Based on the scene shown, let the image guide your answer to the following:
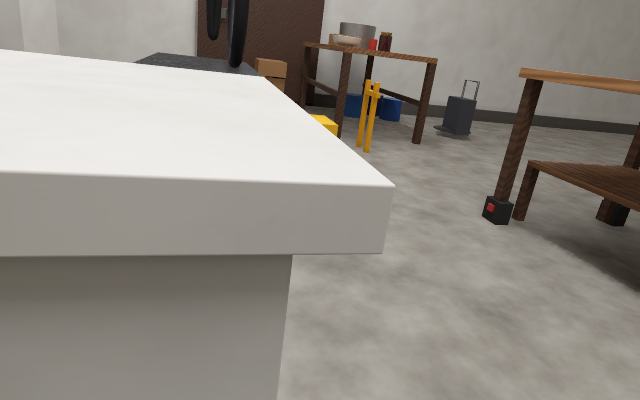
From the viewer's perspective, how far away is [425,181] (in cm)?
304.5

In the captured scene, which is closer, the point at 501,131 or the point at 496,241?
the point at 496,241

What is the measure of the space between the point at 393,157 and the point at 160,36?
141.22 inches

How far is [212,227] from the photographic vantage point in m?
0.246

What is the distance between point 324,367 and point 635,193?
1.657m

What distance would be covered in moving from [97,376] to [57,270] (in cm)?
9.5

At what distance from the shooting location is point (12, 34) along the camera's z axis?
8.819 ft

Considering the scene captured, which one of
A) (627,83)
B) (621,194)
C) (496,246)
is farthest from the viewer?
(496,246)

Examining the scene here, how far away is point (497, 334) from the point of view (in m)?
1.398

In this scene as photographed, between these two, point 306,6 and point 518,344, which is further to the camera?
point 306,6

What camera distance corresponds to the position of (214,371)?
1.134 ft

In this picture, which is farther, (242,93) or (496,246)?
(496,246)

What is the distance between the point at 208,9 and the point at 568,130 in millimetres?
6733

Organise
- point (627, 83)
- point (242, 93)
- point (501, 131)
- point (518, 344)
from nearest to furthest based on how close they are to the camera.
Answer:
point (242, 93)
point (518, 344)
point (627, 83)
point (501, 131)

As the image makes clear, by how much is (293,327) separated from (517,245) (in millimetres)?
1381

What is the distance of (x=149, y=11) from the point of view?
5.191 m

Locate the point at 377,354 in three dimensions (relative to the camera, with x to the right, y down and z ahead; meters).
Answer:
(0.169, 0.455, 1.233)

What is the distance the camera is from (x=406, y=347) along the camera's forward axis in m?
1.278

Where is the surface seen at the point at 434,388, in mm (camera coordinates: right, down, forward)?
(310, 510, 1133)

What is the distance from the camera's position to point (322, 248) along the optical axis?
10.60 inches

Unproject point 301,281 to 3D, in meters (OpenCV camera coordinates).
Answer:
(-0.069, 0.304, 1.559)

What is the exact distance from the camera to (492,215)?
239.3 cm

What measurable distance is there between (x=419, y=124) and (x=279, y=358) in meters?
4.124
